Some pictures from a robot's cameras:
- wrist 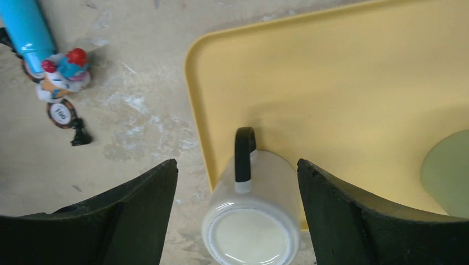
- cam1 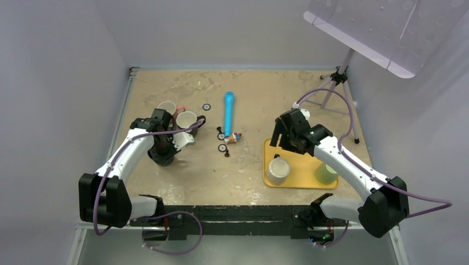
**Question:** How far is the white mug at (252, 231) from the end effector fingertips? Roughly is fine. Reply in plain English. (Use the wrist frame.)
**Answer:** The gap is 64 mm.

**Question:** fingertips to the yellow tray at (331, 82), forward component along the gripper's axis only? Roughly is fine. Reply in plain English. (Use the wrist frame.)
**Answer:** 104 mm forward.

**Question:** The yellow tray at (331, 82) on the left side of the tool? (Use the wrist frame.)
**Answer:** no

